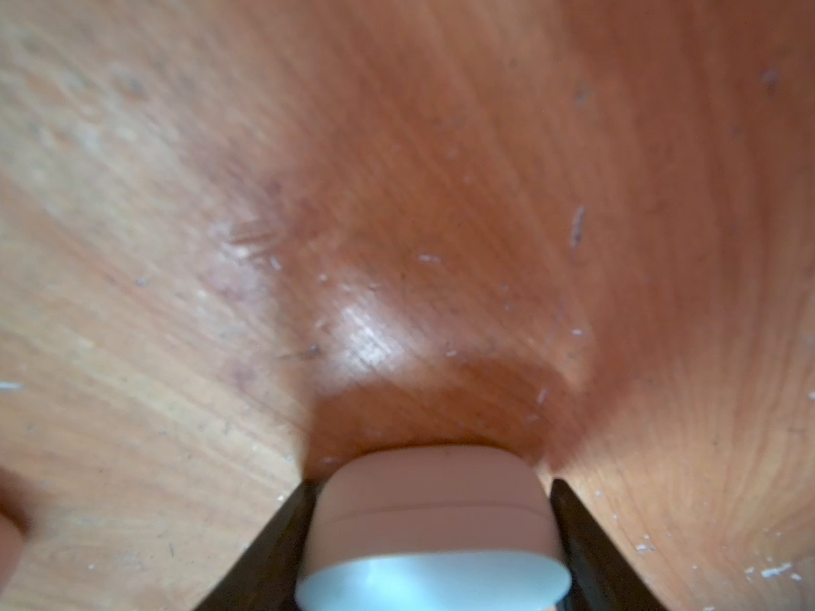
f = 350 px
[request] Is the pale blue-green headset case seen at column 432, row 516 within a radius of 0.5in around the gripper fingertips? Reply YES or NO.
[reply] NO
